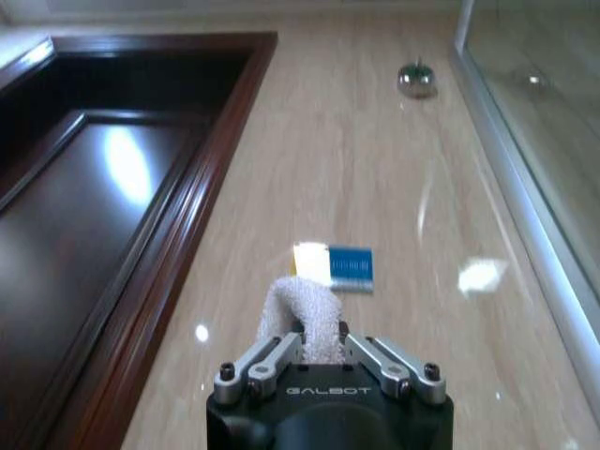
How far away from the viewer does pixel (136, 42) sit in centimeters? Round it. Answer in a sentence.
Its depth is about 99cm.
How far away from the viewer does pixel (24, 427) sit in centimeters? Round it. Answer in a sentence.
Its depth is about 45cm.
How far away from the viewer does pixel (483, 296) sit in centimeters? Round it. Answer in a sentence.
Its depth is about 41cm.
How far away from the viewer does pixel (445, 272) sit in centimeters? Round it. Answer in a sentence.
Its depth is about 44cm.
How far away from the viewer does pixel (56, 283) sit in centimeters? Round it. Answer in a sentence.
Its depth is about 61cm.
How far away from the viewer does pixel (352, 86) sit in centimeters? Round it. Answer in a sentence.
Its depth is about 78cm.
